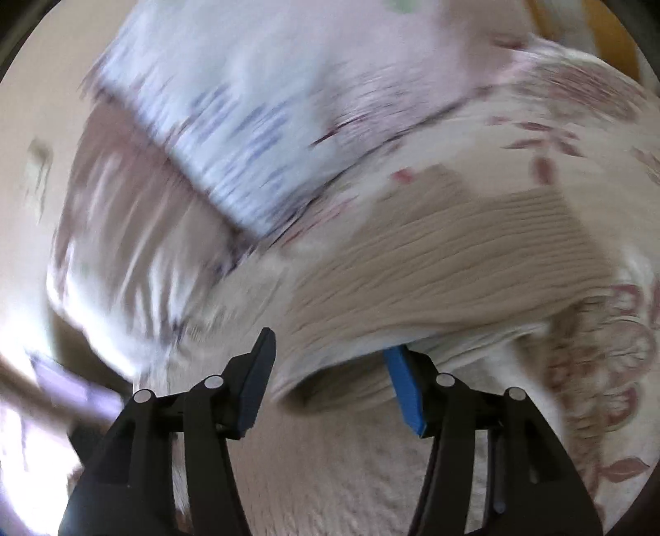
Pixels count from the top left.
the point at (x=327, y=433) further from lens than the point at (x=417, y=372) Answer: Yes.
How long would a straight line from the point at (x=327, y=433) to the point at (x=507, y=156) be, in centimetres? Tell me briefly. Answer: Close to 25.3 centimeters.
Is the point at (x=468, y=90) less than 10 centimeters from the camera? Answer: No.
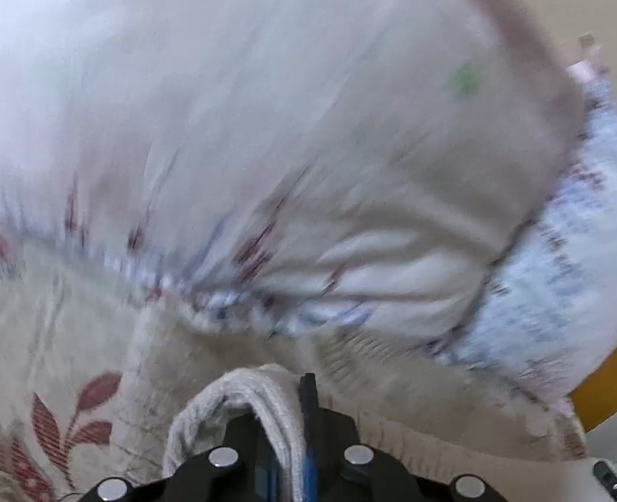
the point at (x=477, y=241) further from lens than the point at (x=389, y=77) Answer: Yes.
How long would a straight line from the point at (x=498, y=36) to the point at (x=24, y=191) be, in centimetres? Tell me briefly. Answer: Close to 28.3 centimeters.
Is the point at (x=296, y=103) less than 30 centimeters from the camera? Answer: Yes.
